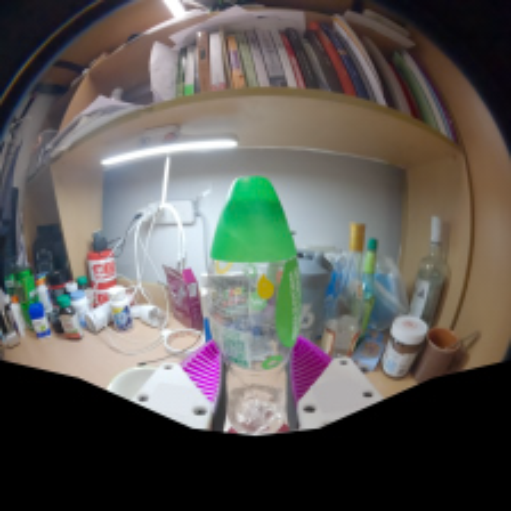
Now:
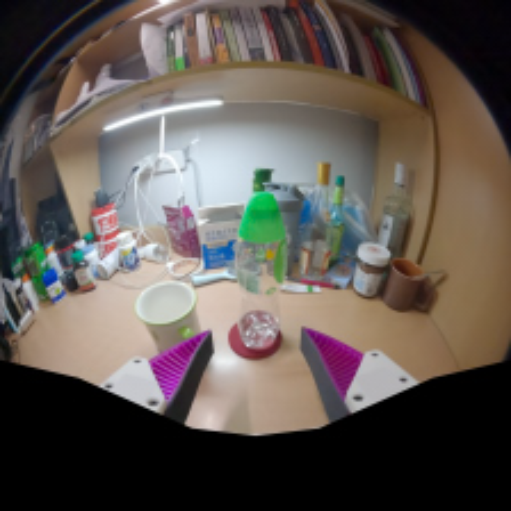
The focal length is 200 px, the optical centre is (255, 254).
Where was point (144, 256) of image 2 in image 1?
[139, 316]
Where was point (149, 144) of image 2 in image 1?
[155, 191]
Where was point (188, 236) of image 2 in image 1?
[189, 303]
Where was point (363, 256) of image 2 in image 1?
[398, 334]
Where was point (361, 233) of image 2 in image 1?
[393, 305]
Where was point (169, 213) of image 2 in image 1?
[170, 273]
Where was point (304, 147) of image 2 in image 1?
[326, 204]
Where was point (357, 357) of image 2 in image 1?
on the gripper
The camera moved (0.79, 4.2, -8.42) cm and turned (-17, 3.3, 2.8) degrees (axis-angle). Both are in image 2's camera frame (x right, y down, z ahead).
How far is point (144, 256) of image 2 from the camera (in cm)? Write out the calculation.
Match in image 1: (139, 316)
Lens distortion: too large to triangulate
Depth ≈ 55.5 cm
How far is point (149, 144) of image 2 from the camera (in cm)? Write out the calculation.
Match in image 1: (155, 191)
Lens distortion: too large to triangulate
Depth ≈ 58.2 cm
